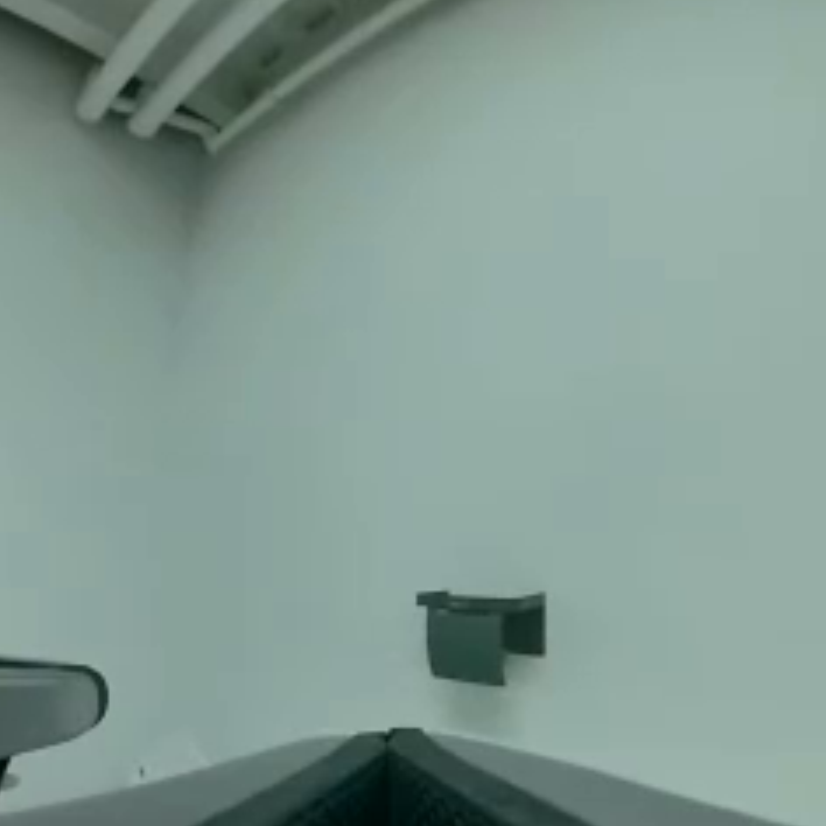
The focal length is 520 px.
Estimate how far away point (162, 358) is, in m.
1.586
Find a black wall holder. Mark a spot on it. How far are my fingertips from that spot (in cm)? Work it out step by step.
Where the fingertips would meet: pixel (358, 721), depth ~ 10.7 cm
Black wall holder: pixel (474, 635), depth ~ 73.9 cm
Ahead = object depth - fingertip depth = 73.9 - 10.7 = 63.2 cm
Right of the fingertips ~ 12.8 cm
Down from the fingertips ~ 18.1 cm
Total distance = sqrt(ahead**2 + right**2 + down**2) = sqrt(63.2**2 + 12.8**2 + 18.1**2) = 67.0 cm
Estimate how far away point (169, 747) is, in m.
0.850
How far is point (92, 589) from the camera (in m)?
1.329
